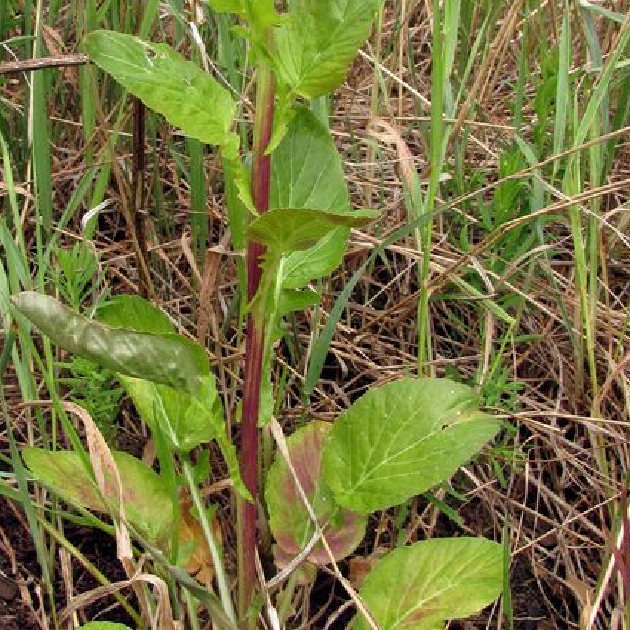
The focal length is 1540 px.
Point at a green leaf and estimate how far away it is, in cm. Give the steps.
Position in the image: (116, 343)
Edges: (12, 303), (203, 375)
Span in pixels = sqrt((203 - 12)**2 + (375 - 303)**2) = 204 px
Physical span ~ 7.0 cm
Depth = focal length * physical span / span in pixels = 1540 * 7.0 / 204 = 52.8 cm
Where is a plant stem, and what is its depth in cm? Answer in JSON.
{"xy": [257, 263], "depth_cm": 58.3}
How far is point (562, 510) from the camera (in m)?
0.662
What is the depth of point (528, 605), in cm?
64.3
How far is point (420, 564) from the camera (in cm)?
61.4
